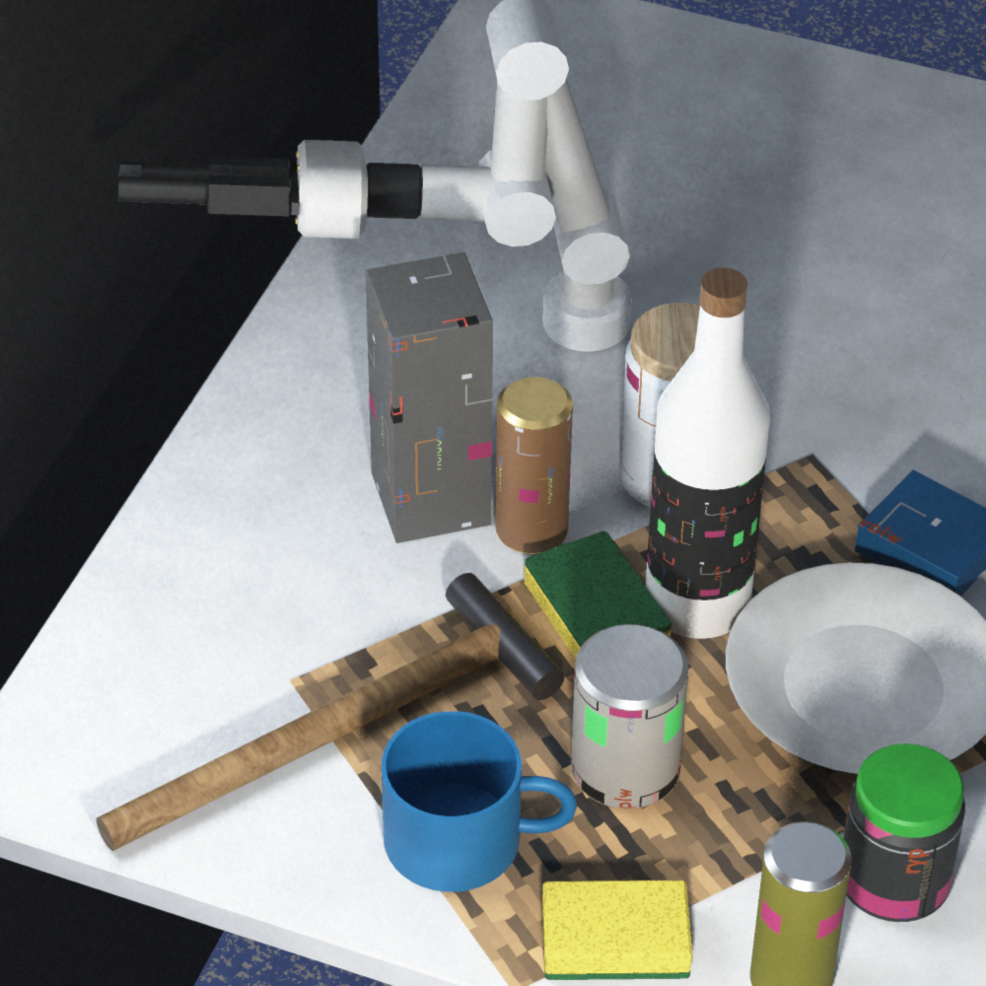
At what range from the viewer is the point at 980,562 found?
7.008 feet

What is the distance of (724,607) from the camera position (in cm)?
208.9

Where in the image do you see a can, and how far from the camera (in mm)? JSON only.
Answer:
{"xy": [800, 906], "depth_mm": 1804}

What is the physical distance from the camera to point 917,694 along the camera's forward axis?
2.066 metres

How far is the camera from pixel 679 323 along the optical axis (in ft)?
6.959

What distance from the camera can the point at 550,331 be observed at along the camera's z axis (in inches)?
91.25

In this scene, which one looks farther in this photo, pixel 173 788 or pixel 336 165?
pixel 336 165

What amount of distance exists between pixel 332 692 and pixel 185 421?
29.7 cm

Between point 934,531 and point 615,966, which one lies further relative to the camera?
point 934,531

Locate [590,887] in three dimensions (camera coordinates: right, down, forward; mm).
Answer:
(63, 254, 1920)

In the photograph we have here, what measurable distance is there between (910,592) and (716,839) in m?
0.256

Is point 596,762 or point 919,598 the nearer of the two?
point 596,762

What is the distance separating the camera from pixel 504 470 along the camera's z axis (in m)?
2.113

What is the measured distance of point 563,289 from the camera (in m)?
2.304

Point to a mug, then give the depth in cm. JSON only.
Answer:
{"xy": [458, 801], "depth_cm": 199.7}

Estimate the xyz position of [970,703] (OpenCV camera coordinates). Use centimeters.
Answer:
(32.8, 14.5, 205.0)

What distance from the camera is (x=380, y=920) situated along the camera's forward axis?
1935 millimetres

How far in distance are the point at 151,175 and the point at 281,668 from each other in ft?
1.261

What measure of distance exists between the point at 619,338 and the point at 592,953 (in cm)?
59.8
